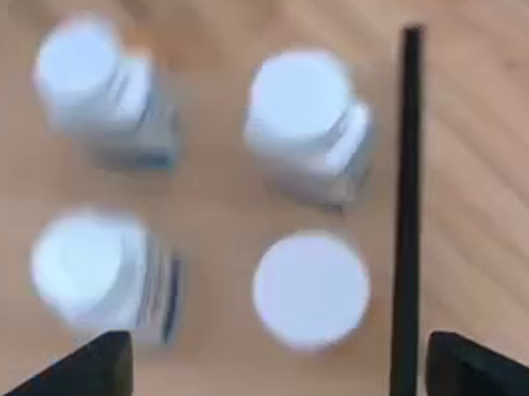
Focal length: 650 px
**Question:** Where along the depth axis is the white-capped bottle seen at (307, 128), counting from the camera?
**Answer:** 250 mm

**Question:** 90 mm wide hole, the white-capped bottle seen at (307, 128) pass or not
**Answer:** Yes

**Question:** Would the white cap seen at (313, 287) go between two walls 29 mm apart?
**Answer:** No

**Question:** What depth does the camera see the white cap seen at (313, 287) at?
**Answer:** 250 mm

